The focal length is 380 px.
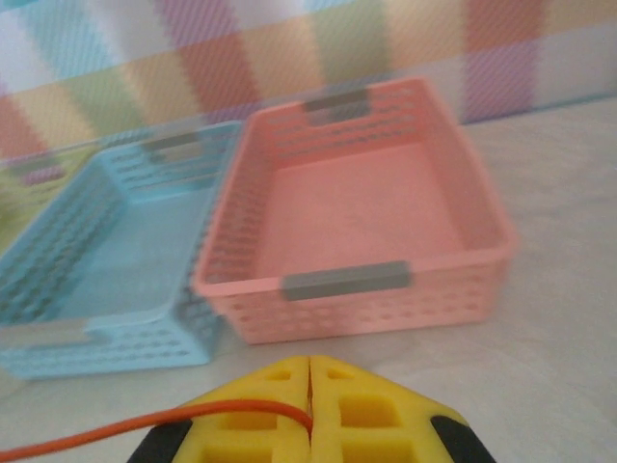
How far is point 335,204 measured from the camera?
41.8 centimetres

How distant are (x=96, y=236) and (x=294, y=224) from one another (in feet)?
0.831

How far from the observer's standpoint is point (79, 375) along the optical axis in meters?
0.331

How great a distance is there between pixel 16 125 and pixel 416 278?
0.628m

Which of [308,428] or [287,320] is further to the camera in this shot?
[287,320]

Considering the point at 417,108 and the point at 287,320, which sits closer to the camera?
the point at 287,320

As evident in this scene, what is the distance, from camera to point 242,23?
0.454m

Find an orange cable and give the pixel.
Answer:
(147, 420)

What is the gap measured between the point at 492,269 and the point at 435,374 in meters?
0.084

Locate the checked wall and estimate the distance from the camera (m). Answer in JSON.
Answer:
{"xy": [289, 58], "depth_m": 0.476}

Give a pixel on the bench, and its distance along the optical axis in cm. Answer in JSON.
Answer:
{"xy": [559, 318], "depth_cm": 26.5}

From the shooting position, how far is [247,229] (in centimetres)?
36.8

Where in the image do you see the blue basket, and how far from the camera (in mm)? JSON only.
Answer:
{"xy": [116, 352], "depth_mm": 292}

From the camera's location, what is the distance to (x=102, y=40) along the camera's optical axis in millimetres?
475

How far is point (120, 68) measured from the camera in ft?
1.631

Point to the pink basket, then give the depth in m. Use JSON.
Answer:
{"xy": [434, 294], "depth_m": 0.249}

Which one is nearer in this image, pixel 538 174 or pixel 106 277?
pixel 538 174

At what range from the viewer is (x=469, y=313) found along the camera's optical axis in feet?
0.876

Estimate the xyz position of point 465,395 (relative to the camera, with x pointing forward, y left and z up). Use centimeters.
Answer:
(24.2, -10.4, -10.5)

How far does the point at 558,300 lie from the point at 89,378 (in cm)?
38.5

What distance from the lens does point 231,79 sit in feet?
1.632

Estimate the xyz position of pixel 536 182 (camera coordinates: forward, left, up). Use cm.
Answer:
(37.4, -23.1, 5.0)
